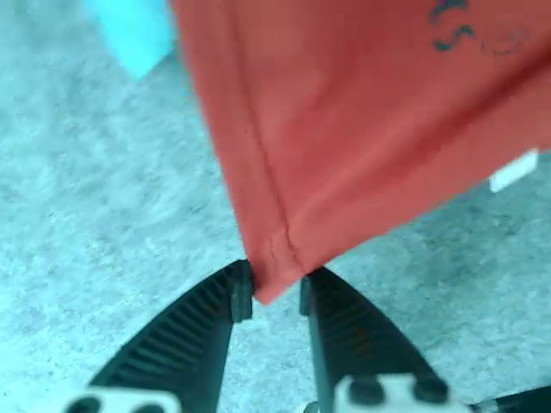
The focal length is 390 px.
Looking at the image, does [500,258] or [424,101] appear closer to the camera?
[424,101]

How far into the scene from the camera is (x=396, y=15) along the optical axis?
129mm

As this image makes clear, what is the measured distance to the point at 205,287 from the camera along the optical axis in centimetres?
11.5

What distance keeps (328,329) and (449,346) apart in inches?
6.71

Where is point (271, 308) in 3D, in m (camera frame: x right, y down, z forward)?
(-0.001, 0.053, 0.202)

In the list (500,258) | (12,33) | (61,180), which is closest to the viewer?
(12,33)

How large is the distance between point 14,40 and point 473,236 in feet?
0.67

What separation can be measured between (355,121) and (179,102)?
0.07 m

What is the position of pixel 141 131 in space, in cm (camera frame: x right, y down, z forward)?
(-5.1, -2.9, 14.9)

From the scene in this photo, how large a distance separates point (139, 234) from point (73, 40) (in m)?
0.08

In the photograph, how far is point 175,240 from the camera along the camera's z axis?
176mm

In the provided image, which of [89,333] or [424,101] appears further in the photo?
[89,333]

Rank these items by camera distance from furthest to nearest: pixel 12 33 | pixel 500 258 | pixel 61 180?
pixel 500 258 → pixel 61 180 → pixel 12 33

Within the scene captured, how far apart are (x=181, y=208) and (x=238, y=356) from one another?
0.328 feet

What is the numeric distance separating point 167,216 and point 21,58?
77 mm

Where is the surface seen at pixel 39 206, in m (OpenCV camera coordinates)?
(-0.098, 0.000, 0.162)

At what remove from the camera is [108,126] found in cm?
14.7

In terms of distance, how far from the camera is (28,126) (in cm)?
14.4

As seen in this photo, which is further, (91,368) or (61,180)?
(91,368)

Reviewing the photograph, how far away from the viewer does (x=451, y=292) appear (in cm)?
20.8

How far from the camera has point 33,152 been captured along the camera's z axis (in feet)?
0.49

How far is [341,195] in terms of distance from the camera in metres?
0.15

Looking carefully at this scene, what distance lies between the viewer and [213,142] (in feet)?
0.48
